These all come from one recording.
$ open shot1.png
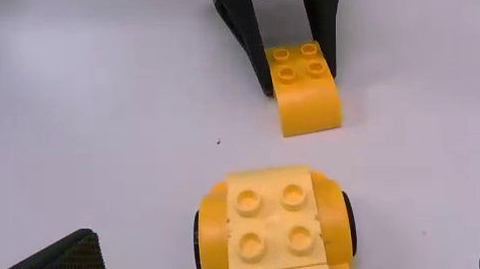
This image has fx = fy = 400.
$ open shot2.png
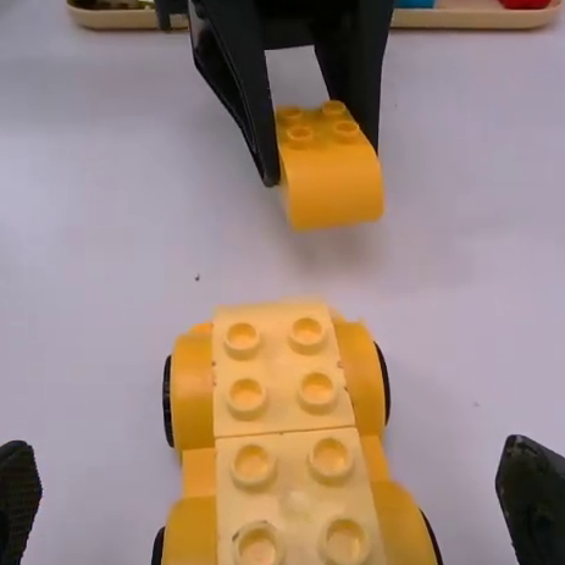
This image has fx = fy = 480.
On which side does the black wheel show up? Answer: Left.
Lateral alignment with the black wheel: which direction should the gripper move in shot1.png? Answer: Right.
